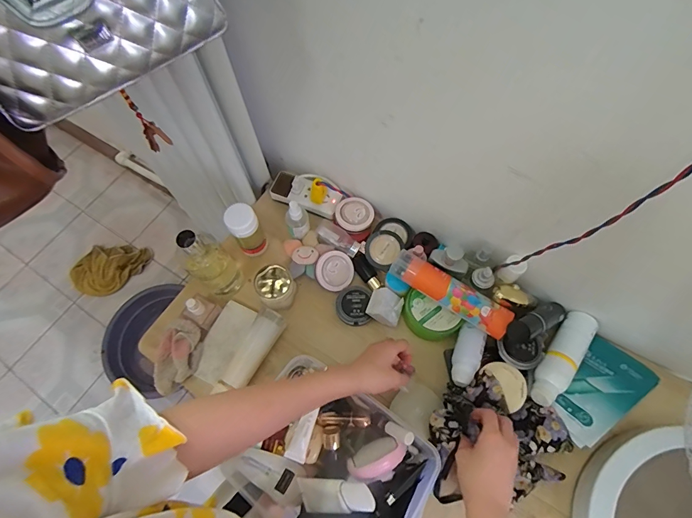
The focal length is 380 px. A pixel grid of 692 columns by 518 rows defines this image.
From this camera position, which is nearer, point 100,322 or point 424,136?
point 424,136

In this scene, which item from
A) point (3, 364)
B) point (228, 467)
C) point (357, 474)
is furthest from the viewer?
point (3, 364)

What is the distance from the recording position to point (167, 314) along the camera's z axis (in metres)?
0.68

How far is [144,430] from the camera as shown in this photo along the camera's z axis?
0.968ft

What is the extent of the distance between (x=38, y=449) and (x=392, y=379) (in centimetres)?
37.7

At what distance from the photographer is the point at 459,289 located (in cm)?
59.1

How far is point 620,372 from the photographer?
591 millimetres

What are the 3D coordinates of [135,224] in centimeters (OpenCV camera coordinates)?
(-91.6, -14.9, 163.8)

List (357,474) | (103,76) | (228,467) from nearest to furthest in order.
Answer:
1. (103,76)
2. (357,474)
3. (228,467)

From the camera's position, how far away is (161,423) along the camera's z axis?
12.06 inches

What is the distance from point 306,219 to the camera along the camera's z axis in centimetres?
68.6

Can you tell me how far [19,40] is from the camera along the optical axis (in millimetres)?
304

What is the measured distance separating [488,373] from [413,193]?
0.33 meters

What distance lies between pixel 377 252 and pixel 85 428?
0.51 m

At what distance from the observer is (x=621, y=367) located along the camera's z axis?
594 millimetres

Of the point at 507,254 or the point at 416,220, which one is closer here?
the point at 507,254

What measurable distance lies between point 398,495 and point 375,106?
57.1cm

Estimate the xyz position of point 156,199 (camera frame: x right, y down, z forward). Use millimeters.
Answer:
(-845, -264, 1678)

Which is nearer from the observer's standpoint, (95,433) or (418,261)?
(95,433)

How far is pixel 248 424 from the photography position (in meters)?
0.39

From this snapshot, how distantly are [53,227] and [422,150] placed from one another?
181.9cm

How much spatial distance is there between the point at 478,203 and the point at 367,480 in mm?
468

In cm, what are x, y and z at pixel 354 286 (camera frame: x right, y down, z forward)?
(1.6, 5.0, 68.9)
